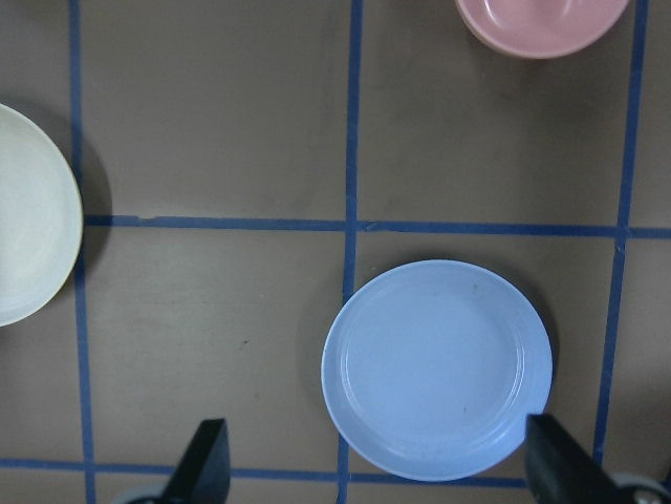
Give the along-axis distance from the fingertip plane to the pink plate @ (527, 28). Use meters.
0.270
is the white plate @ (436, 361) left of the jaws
no
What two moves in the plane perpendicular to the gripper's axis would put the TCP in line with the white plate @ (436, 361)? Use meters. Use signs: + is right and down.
(0.078, 0.074)
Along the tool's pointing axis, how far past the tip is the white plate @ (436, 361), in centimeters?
28.2
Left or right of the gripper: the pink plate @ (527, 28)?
right
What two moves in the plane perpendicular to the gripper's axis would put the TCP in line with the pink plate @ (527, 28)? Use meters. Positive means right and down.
(0.145, -0.215)
